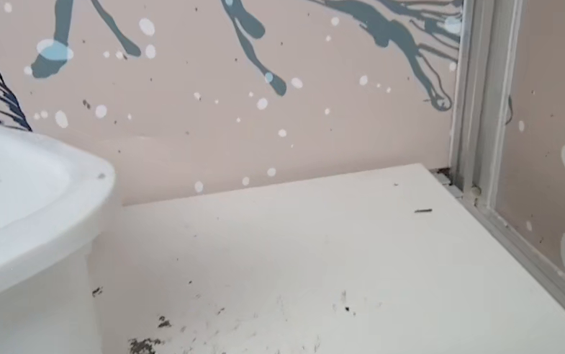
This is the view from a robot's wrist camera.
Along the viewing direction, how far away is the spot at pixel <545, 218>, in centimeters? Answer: 43.6
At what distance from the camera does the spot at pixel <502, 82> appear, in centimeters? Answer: 48.0
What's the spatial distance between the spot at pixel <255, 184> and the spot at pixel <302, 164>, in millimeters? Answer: 54
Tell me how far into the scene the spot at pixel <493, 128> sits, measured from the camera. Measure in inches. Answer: 19.7
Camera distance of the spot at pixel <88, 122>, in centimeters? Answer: 48.1
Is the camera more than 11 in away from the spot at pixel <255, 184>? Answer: Yes
